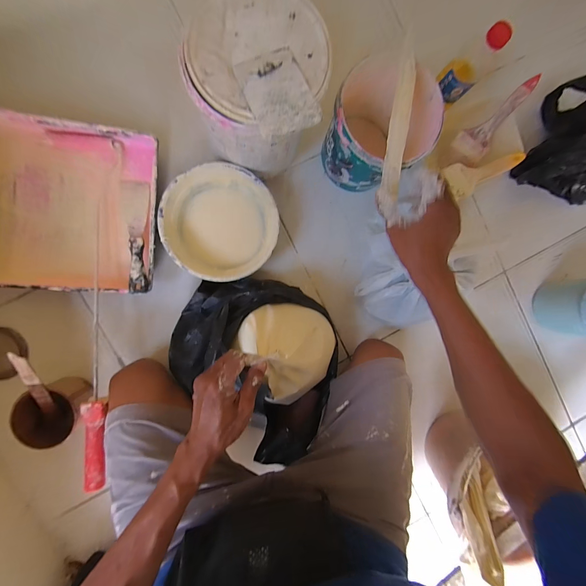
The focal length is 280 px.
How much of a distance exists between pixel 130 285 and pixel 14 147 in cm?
30.9

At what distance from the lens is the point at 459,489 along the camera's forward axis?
464mm

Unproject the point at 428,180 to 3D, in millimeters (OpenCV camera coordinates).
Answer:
(159, -132, 325)

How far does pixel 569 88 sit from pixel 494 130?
0.229 m

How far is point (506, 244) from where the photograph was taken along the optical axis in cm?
61.3

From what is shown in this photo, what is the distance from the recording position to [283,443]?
0.446 meters

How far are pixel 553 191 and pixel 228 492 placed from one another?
862 millimetres

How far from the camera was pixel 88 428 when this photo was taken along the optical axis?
442 millimetres

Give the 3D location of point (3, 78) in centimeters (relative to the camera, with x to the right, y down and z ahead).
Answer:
(-56.2, -41.7, 53.7)

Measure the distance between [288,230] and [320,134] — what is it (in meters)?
0.204

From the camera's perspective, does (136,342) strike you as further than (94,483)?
Yes

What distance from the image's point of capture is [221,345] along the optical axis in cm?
42.6

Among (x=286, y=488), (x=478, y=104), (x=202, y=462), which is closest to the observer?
(x=202, y=462)

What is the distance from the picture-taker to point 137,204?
19.77 inches

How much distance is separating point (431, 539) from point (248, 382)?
63.6cm

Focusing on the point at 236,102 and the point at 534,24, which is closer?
the point at 236,102

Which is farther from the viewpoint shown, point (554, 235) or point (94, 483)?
point (554, 235)

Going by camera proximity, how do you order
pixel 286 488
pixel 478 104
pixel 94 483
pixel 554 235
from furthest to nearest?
pixel 554 235 > pixel 478 104 > pixel 94 483 > pixel 286 488

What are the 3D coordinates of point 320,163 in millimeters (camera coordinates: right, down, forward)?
(55, -264, 562)

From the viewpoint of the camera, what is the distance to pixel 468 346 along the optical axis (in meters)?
0.300

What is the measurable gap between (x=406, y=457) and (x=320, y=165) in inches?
21.38

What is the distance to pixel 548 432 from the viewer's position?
0.268 meters

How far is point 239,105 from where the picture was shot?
34.3 cm
